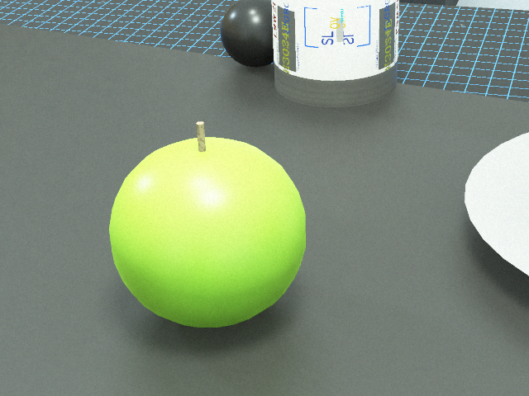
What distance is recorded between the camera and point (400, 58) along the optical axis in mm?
575

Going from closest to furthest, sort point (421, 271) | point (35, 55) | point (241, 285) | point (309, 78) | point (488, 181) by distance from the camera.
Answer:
point (241, 285)
point (421, 271)
point (488, 181)
point (309, 78)
point (35, 55)

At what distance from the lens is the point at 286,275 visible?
1.081ft

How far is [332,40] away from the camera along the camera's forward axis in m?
0.49

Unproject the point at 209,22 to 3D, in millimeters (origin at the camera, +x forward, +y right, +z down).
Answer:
(645, -36, -115)

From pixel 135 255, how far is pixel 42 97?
24.3cm

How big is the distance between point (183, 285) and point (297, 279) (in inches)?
2.72

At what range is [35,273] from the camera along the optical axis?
38.4cm

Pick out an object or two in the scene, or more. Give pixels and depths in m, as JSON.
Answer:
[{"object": "ball", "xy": [249, 32], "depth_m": 0.539}]

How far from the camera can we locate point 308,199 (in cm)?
42.7

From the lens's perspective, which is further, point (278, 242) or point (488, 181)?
point (488, 181)

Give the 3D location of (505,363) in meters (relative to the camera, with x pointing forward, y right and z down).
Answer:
(0.325, 0.080, 0.055)

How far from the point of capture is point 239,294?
32.0 centimetres

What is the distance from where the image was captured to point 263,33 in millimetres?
540

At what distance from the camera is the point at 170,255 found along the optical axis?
0.31 metres

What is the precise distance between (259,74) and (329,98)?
61mm

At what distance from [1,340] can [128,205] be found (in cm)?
7.2

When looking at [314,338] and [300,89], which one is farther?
[300,89]
